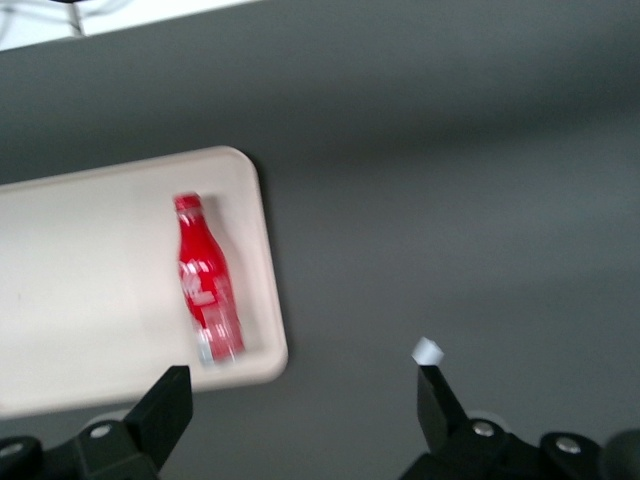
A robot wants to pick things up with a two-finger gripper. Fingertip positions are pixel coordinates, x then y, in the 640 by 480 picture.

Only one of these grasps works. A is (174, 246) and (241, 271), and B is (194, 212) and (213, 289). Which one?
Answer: A

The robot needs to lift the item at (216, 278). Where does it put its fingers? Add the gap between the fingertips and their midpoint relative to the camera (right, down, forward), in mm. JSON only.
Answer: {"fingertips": [[175, 285], [244, 274]], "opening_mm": 79, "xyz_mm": [-128, 44, 430]}

